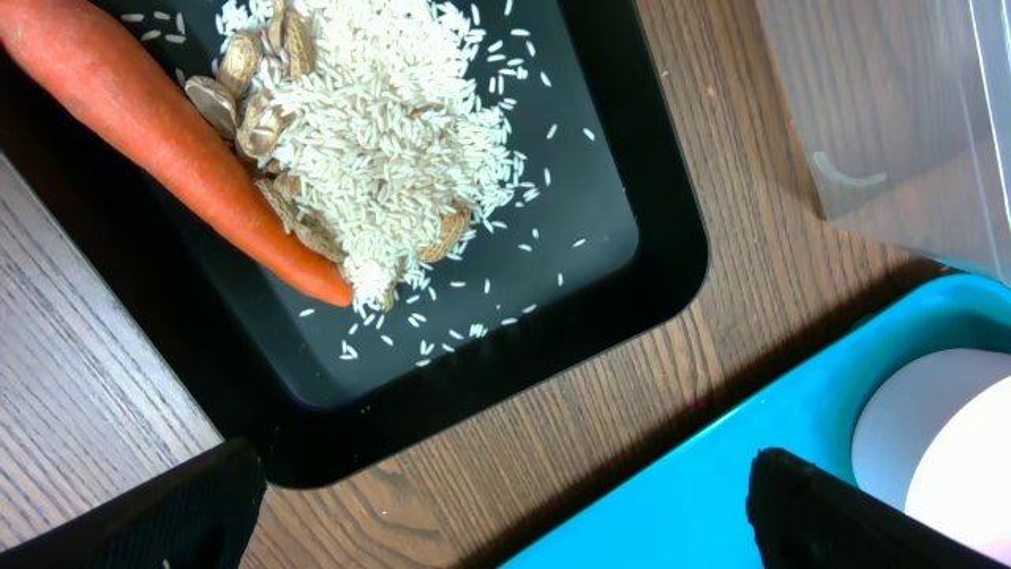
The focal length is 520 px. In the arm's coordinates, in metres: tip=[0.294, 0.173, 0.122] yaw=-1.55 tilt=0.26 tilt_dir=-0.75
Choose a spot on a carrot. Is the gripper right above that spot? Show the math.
Carrot: at (65, 40)
Spot straight below the gripper: (451, 285)
Gap right in the image: about -0.111 m
Gap up in the image: about 0.085 m
Image right, in the arm's axes = (cos(yaw), sin(yaw)) = (cos(-1.55), sin(-1.55)) = (0.021, -1.000)
Image up, in the arm's axes = (-sin(yaw), cos(yaw)) = (1.000, 0.021)
Move = gap right * image right + gap up * image up = -0.111 * (0.021, -1.000) + 0.085 * (1.000, 0.021) = (0.083, 0.113) m
New position = tip + move = (0.294, 0.173) + (0.083, 0.113) = (0.377, 0.286) m
Distance to move = sqrt(0.083^2 + 0.113^2) = 0.140 m
Lined up (within 0.02 m)? 0.140 >= 0.02, so no
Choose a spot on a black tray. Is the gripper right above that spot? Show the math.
Black tray: at (327, 413)
Spot straight below the gripper: (451, 285)
Gap right in the image: about -0.054 m
Gap up in the image: about -0.055 m
Image right, in the arm's axes = (cos(yaw), sin(yaw)) = (cos(-1.55), sin(-1.55)) = (0.021, -1.000)
Image up, in the arm's axes = (-sin(yaw), cos(yaw)) = (1.000, 0.021)
Move = gap right * image right + gap up * image up = -0.054 * (0.021, -1.000) + (-0.055) * (1.000, 0.021) = (-0.056, 0.053) m
New position = tip + move = (0.294, 0.173) + (-0.056, 0.053) = (0.238, 0.226) m
Distance to move = sqrt((-0.056)^2 + 0.053^2) = 0.077 m
Lined up (within 0.02 m)? 0.077 >= 0.02, so no
